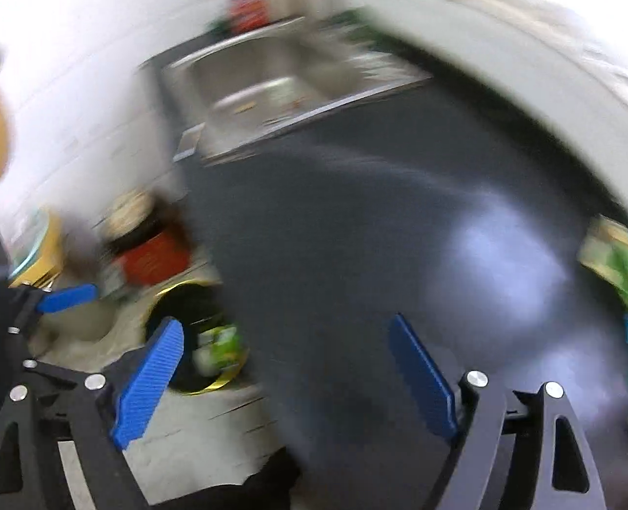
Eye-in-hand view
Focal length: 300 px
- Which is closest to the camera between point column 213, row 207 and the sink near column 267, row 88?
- Point column 213, row 207
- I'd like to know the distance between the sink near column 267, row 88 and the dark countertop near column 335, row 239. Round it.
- About 64 cm
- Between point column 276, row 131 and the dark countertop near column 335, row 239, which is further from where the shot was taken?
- Point column 276, row 131
